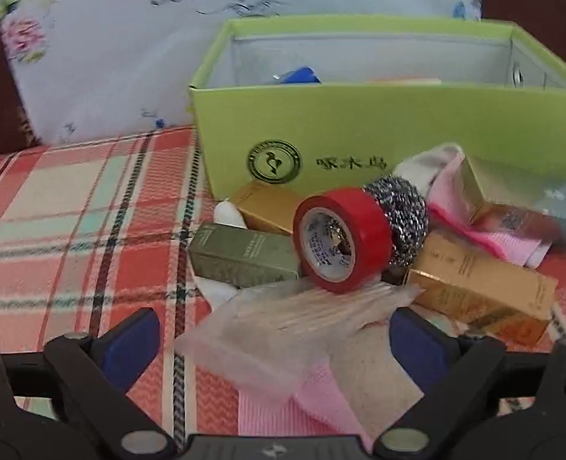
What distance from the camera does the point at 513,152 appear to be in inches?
10.55

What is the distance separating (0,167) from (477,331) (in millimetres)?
439

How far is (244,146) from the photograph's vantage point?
0.28 metres

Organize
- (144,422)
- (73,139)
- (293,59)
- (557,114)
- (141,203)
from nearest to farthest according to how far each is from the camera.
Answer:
(144,422) < (557,114) < (141,203) < (293,59) < (73,139)

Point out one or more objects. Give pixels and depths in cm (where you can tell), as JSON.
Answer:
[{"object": "olive box", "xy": [244, 259], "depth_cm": 22.3}, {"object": "green open box", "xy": [392, 112], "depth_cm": 25.6}, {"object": "pink glove", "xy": [297, 400], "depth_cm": 18.0}, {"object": "steel scourer", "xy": [402, 213], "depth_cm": 21.4}, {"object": "red tape roll", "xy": [342, 241], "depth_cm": 20.1}, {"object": "clear plastic bag", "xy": [280, 333]}]

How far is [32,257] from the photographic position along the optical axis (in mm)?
273

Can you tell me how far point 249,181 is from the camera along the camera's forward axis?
0.29m

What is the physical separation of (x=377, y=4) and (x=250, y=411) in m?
0.37

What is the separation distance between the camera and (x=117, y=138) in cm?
41.1

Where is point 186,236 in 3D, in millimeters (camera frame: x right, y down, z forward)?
(-63, 5, 285)

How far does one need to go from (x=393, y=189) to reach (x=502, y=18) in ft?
1.09

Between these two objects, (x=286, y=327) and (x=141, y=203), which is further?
(x=141, y=203)

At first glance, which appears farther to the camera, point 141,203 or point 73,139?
point 73,139

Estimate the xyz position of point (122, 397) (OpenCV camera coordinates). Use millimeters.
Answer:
(-29, 31, 73)

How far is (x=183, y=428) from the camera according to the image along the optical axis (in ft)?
0.61

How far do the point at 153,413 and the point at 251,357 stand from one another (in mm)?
57

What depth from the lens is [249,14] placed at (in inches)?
14.64

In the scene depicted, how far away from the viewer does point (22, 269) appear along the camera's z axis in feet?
0.87
